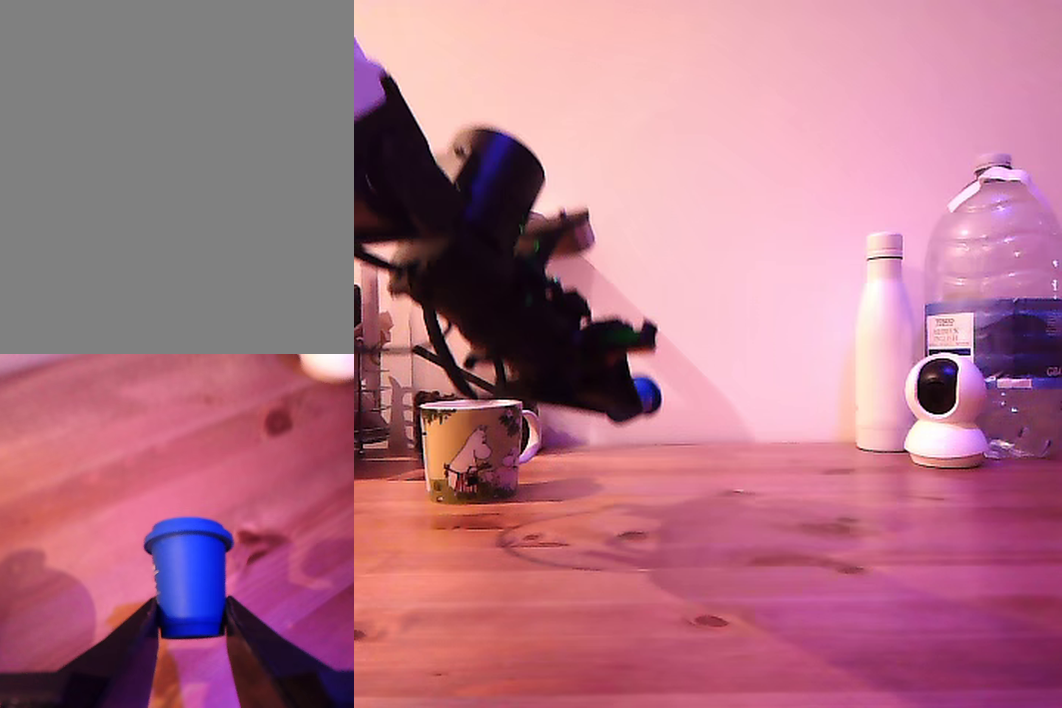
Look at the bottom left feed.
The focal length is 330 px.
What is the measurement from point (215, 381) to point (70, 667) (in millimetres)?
347

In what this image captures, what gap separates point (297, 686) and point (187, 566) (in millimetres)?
56

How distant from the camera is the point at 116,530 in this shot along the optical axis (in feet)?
0.793

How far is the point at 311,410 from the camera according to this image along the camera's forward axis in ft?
1.097

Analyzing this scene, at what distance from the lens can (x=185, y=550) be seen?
115mm

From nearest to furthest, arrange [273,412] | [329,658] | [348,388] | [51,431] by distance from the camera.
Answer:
[329,658] < [51,431] < [273,412] < [348,388]

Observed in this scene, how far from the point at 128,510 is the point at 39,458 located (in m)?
0.096

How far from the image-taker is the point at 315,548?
9.38 inches

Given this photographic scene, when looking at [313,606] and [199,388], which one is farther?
[199,388]

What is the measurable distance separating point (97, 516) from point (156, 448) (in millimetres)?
87

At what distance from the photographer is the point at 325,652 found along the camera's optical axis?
0.196 metres

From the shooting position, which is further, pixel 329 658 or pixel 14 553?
pixel 14 553

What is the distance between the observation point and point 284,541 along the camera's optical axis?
0.241 metres

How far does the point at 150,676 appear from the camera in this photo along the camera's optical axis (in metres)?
0.113

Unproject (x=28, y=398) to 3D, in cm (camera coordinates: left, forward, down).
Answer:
(14.7, 33.2, -13.1)

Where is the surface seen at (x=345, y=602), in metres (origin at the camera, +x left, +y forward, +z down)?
(-0.107, 0.215, 0.046)

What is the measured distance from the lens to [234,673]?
0.111 m

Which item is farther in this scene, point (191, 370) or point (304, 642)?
point (191, 370)

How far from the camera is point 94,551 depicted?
23.0cm

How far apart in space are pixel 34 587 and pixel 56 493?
80 mm

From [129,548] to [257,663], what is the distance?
6.22 inches

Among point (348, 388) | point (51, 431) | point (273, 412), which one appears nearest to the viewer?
point (51, 431)

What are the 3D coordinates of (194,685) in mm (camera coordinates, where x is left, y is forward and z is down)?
(-9, 184, 84)
